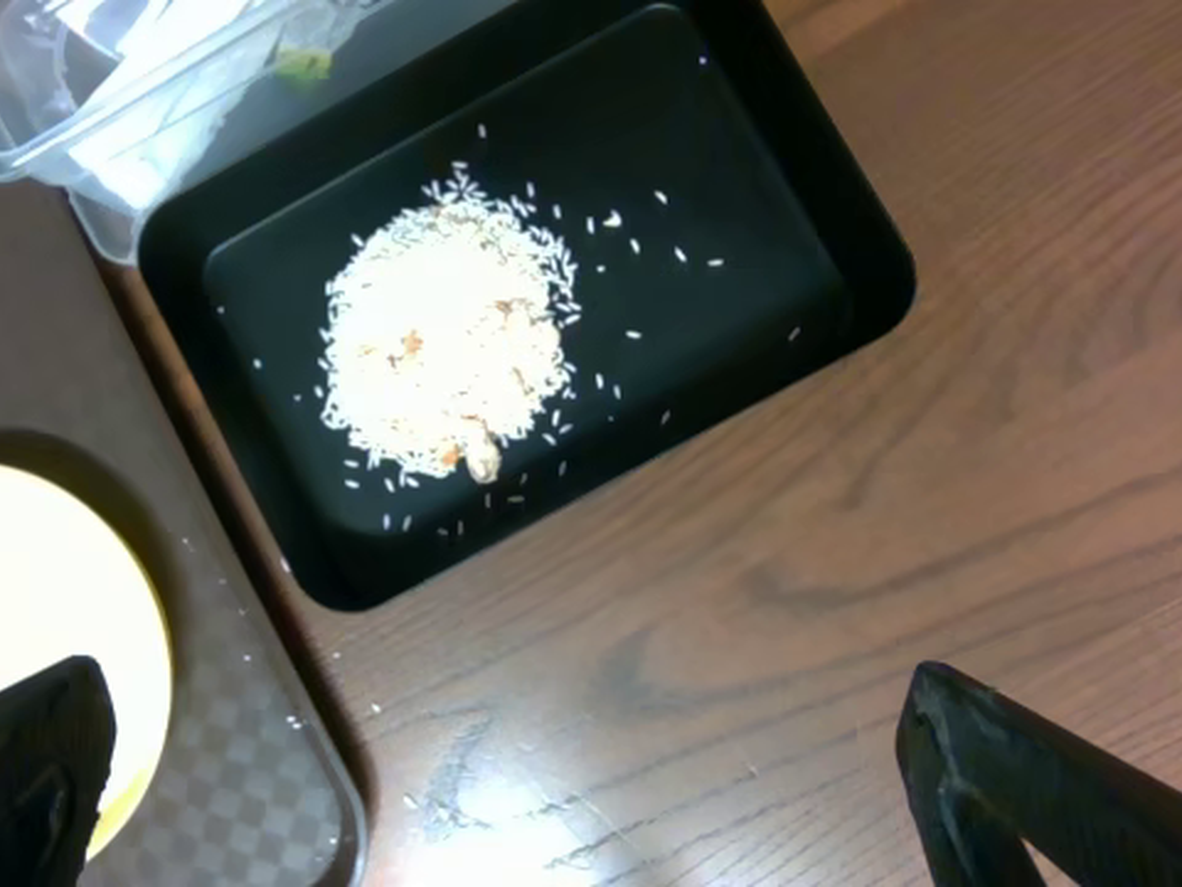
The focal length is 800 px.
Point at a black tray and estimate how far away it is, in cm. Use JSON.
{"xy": [636, 99], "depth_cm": 35.1}
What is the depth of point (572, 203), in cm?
35.1
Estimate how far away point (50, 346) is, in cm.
36.5
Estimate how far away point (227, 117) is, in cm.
33.8
